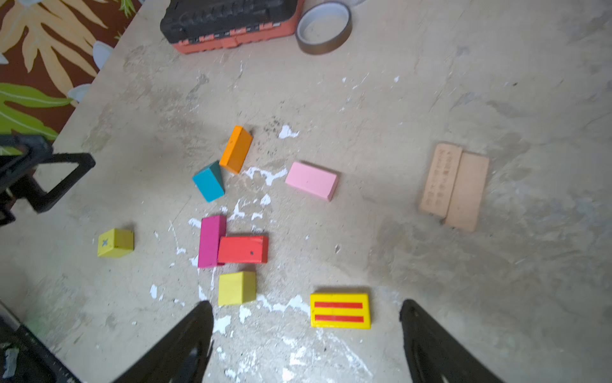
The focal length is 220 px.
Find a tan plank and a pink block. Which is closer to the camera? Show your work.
Tan plank: at (447, 154), depth ≈ 22.8 cm
Pink block: at (309, 178), depth ≈ 26.2 cm
Depths: 22.8 < 26.2
Answer: tan plank
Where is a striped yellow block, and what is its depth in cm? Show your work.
Pixel: (336, 310)
Edges: (310, 311), (369, 311)
Size in the image = 369 - 310 = 59 px
True size ≈ 5.7 cm
Distance from the camera = focal length * true size / size in the image = 220 * 5.7 / 59 = 21.3 cm
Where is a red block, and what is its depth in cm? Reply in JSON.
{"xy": [239, 249], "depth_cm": 25.9}
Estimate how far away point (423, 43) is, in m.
0.30
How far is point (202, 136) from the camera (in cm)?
35.9
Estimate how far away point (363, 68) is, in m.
0.31
